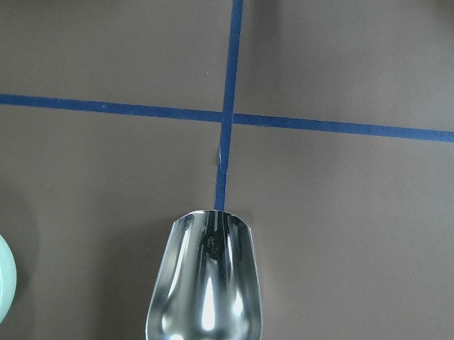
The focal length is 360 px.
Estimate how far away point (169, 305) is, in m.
0.32
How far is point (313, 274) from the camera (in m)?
0.35
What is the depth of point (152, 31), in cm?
35.2
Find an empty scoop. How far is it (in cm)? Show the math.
Pixel: (204, 307)
Opposite edges: (152, 294), (260, 294)
Size in pixels = 260 - 152 = 108 px
Actual size: about 9.3 cm
Distance from the camera = focal length * actual size / size in pixels = 360 * 9.3 / 108 = 31.0 cm
